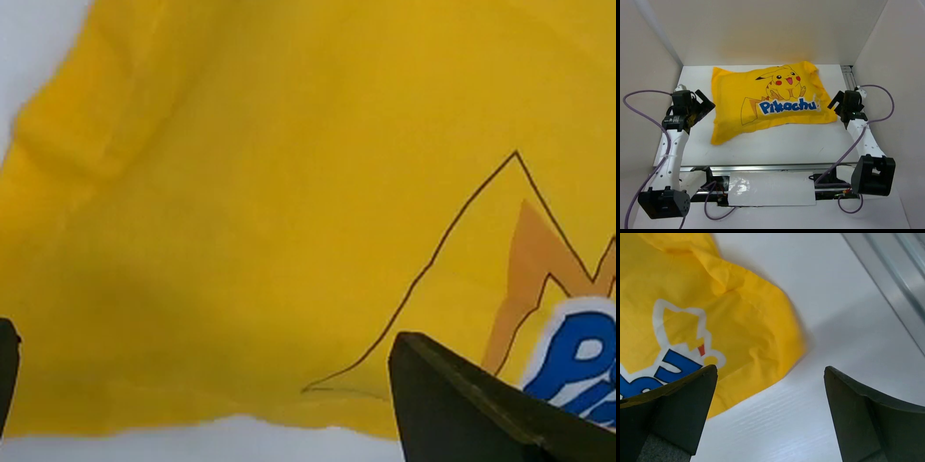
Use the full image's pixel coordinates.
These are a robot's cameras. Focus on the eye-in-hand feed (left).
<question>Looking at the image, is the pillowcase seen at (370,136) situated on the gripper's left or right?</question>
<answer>right</answer>
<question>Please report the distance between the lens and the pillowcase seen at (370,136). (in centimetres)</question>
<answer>33.0 cm</answer>
